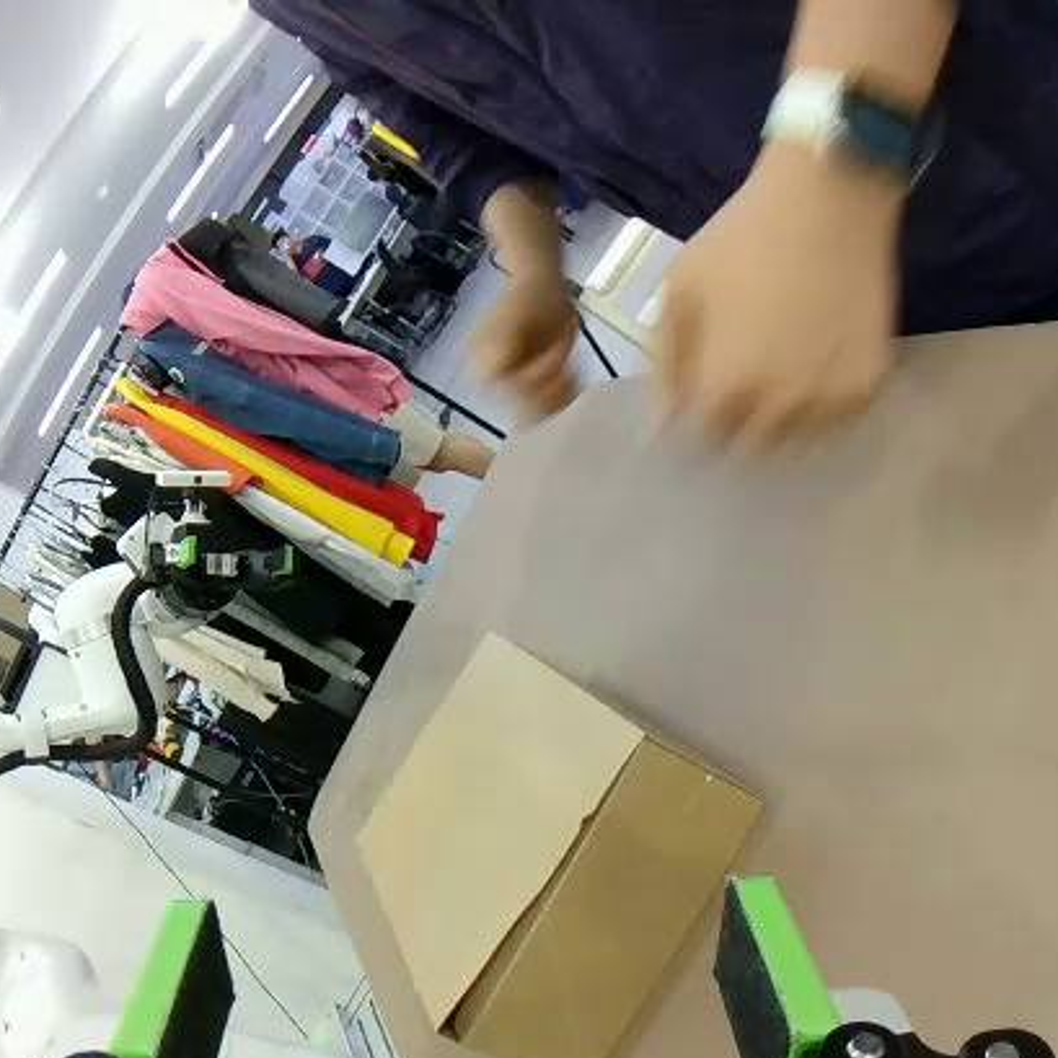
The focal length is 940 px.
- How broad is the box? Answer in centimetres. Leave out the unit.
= 17.8
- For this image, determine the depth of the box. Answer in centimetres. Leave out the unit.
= 45.0
